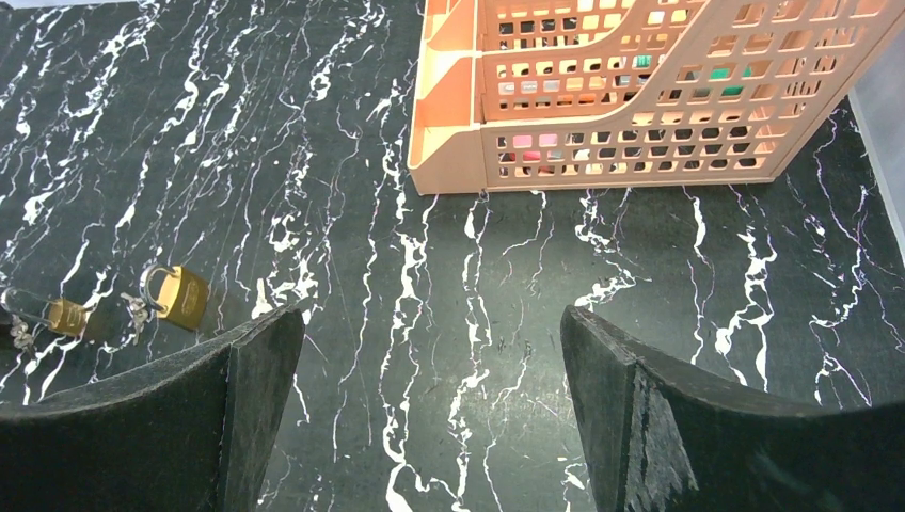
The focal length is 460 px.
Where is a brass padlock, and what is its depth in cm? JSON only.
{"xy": [180, 303], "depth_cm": 40.0}
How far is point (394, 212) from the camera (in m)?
0.445
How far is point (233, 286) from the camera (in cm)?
43.5
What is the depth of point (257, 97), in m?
0.540
